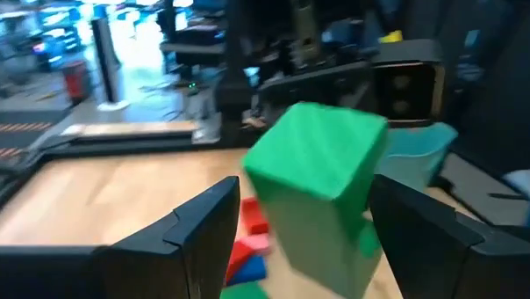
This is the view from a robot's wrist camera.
Aligning the claw with the red block at (254, 221) in the tool frame takes 4.3cm left and 18.3cm down.
Along the gripper's pointing direction, the red block at (254, 221) lies ahead of the fingertips by 24.1cm.
Distance from the claw tips to the light-green block at (309, 163) is estimated at 2.9cm.
